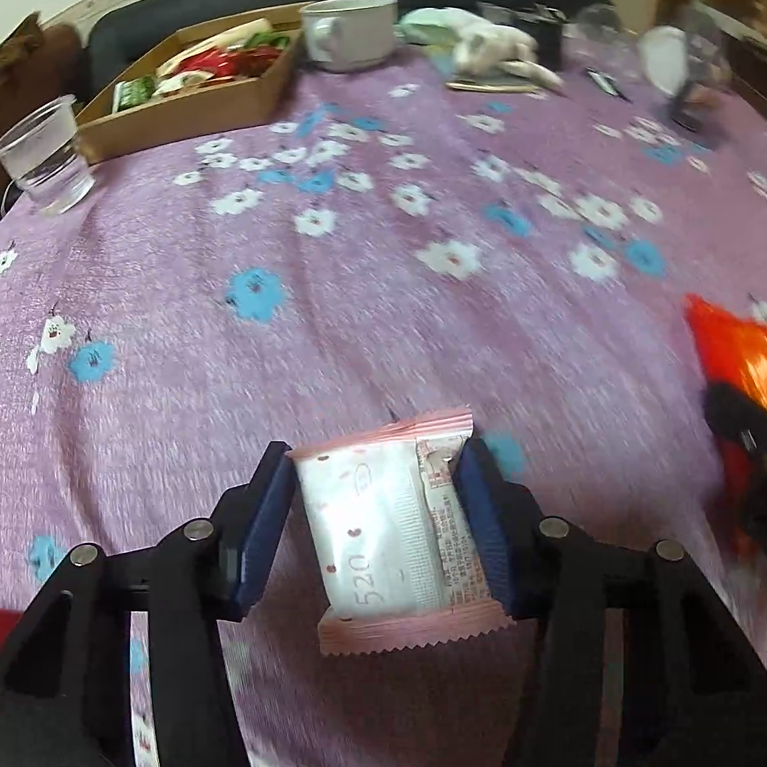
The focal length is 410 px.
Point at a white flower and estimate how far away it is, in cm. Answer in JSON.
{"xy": [452, 258], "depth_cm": 16.5}
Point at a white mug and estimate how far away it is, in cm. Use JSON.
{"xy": [349, 34], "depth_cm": 26.5}
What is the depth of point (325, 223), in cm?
18.2
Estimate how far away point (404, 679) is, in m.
0.087
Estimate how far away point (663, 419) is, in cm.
12.2
